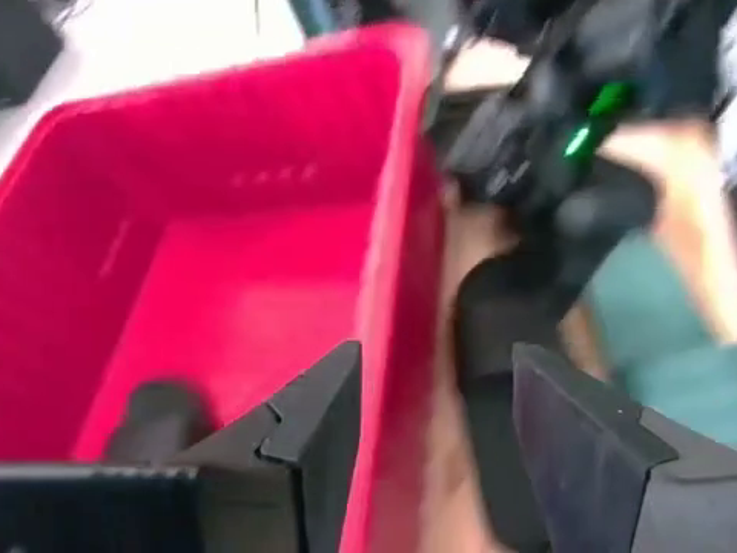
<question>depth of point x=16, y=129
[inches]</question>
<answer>112.5 in</answer>
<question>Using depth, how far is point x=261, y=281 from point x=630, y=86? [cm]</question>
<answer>43.2 cm</answer>
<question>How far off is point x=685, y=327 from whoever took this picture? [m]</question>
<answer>0.385 m</answer>
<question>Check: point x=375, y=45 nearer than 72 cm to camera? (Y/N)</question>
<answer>Y</answer>
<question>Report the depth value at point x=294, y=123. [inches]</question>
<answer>20.8 in</answer>
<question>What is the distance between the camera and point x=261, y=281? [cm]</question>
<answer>60.0 cm</answer>
